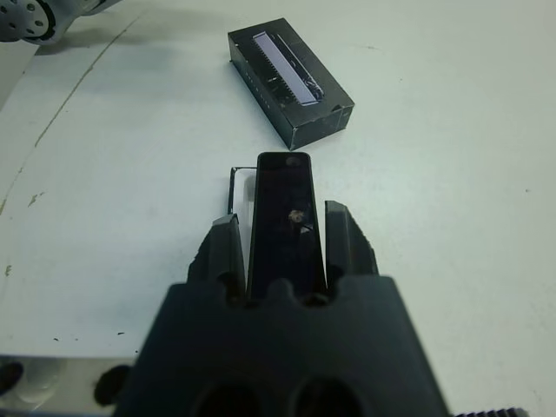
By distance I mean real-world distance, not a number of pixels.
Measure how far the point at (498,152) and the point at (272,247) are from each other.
Close to 9.5 in.
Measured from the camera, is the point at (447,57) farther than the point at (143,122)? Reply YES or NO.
YES
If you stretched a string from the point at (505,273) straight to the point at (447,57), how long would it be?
9.1 in
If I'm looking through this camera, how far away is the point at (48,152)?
Roughly 7.5 in from the viewpoint.
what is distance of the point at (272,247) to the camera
Depth: 4.4 in.
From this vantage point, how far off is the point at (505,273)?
Looks like 7.4 in.
